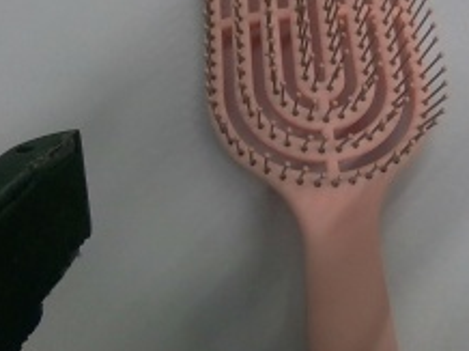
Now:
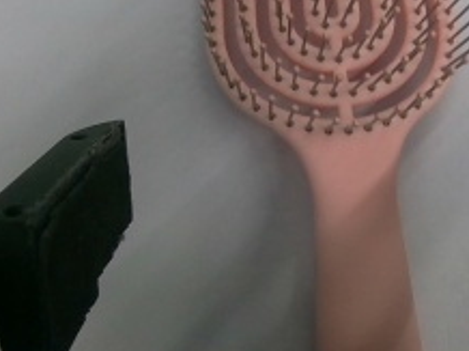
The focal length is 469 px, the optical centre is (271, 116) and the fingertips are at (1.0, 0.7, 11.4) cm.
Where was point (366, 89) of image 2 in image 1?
[351, 146]
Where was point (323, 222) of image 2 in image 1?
[312, 267]
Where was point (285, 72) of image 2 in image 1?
[278, 130]
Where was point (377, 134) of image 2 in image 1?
[360, 186]
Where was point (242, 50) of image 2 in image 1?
[240, 110]
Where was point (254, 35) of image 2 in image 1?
[252, 97]
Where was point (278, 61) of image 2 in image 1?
[273, 121]
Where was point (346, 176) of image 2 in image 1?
[332, 224]
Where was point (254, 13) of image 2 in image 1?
[251, 78]
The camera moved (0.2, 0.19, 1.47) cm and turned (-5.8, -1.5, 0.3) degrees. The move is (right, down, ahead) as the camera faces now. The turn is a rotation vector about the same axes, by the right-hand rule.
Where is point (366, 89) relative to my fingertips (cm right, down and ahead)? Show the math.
Match in image 1: (351, 146)
Lens distortion: small
With the camera's turn undone = (351, 146) rotated by (5.8, 1.5, -0.3) degrees = (364, 98)
Parallax in y = 98 - 89 = 9 px, too small to triangulate
Depth ≈ 12.7 cm
Right of the camera = (x - centre x) · depth / focal length = (366 - 271) · 12.7 / 469 = 2.6 cm
Down from the camera = (y - centre y) · depth / focal length = (89 - 116) · 12.7 / 469 = -0.7 cm
From the fingertips = (right, down, depth) - fingertips = (2.6, -0.7, 12.7) - (1.0, 0.7, 11.4) = (1.6, -1.4, 1.3) cm
Between the fingers? no
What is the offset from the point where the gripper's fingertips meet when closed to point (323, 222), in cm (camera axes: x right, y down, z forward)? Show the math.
Match in image 1: (312, 267)
Lens distortion: small
With the camera's turn undone = (312, 267) rotated by (5.8, 1.5, -0.3) degrees = (324, 216)
Parallax in y = 216 - 222 = -6 px, too small to triangulate
Depth ≈ 12.0 cm
Right of the camera = (x - centre x) · depth / focal length = (323 - 271) · 12.0 / 469 = 1.3 cm
Down from the camera = (y - centre y) · depth / focal length = (222 - 116) · 12.0 / 469 = 2.7 cm
From the fingertips = (right, down, depth) - fingertips = (1.3, 2.7, 12.0) - (1.0, 0.7, 11.4) = (0.3, 2.0, 0.6) cm
Between the fingers? no
